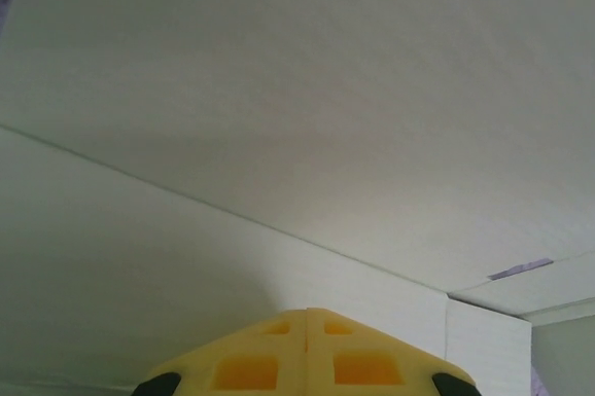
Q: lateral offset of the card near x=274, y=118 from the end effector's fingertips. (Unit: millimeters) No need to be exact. 6 millimetres left
